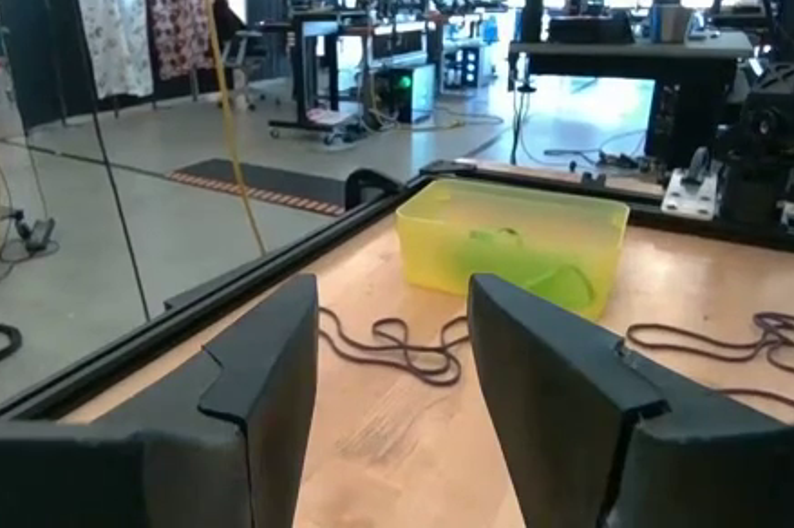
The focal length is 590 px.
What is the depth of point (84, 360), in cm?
39.1
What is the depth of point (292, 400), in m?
0.081
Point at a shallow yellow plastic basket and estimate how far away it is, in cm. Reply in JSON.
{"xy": [565, 226], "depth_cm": 55.8}
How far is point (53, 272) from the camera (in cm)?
249.1
